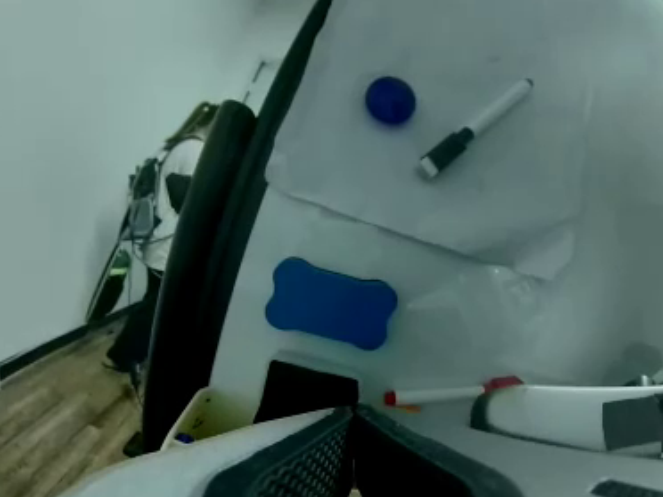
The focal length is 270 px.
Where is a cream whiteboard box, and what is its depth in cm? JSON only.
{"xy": [191, 419], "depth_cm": 14.1}
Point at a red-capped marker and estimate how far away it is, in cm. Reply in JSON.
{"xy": [451, 396], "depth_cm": 17.0}
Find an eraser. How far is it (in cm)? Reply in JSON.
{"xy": [334, 303], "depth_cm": 14.6}
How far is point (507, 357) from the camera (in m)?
0.176
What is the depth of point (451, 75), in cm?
14.1
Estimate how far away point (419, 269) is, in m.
0.160
